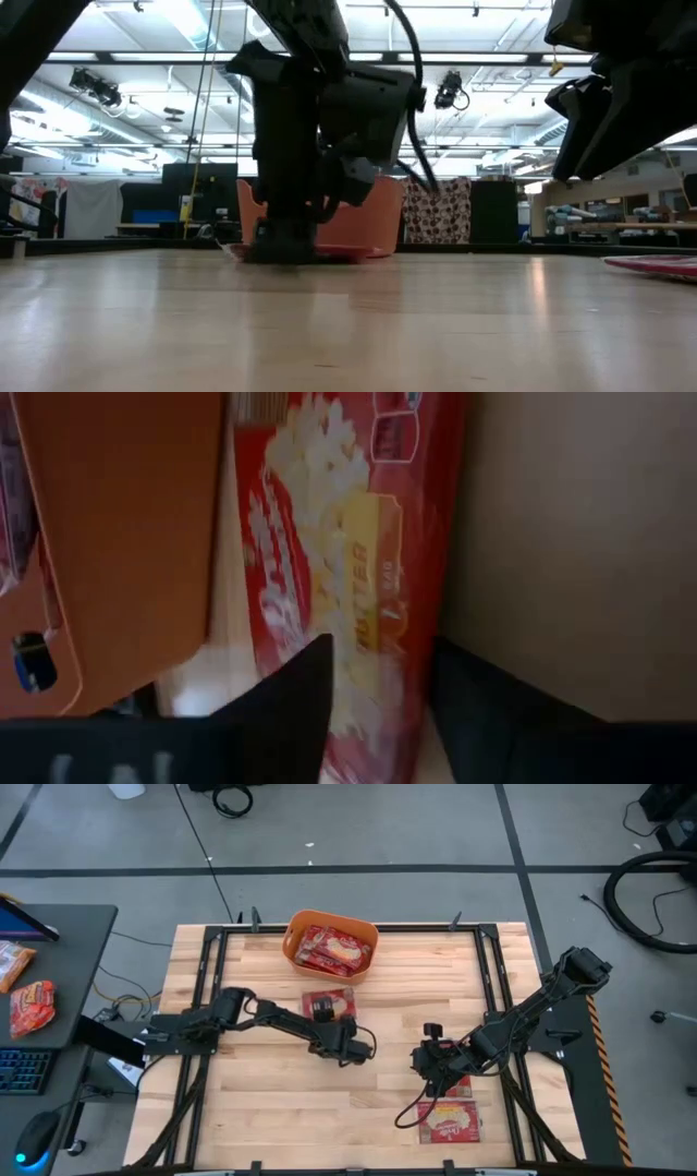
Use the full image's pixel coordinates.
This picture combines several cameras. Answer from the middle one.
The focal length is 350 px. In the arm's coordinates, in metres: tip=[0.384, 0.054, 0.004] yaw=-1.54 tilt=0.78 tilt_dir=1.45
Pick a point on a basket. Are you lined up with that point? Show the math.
Basket: pixel (120, 556)
Spot straight below the gripper: (384, 653)
Error right in the image ~ -0.120 m
Error up in the image ~ 0.024 m
Image right, in the arm's axes = (cos(yaw), sin(yaw)) = (cos(-1.54), sin(-1.54)) = (0.031, -1.000)
Image up, in the arm's axes = (-sin(yaw), cos(yaw)) = (1.000, 0.031)
Move = error right * image right + error up * image up = -0.120 * (0.031, -1.000) + 0.024 * (1.000, 0.031) = (0.020, 0.121) m
New position = tip + move = (0.384, 0.054) + (0.020, 0.121) = (0.404, 0.175) m
Length of the move = sqrt(0.020**2 + 0.121**2) = 0.123 m
Lined up (within 0.02 m)? 0.123 >= 0.02, so no
